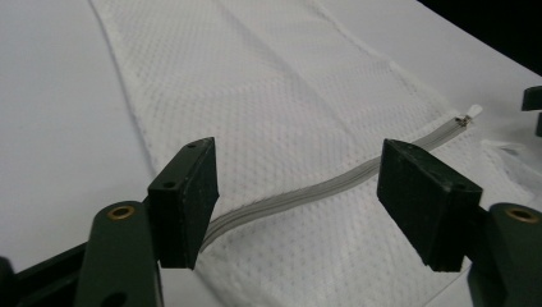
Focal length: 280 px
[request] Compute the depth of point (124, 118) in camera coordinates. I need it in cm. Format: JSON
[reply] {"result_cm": 20.7}
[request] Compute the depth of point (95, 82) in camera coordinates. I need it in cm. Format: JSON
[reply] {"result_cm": 22.4}
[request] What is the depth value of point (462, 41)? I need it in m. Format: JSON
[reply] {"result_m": 0.454}
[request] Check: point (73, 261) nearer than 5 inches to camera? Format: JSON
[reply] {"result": true}
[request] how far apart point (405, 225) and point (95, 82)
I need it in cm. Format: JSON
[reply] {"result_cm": 24.4}
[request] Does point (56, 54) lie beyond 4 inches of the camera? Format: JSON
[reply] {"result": true}
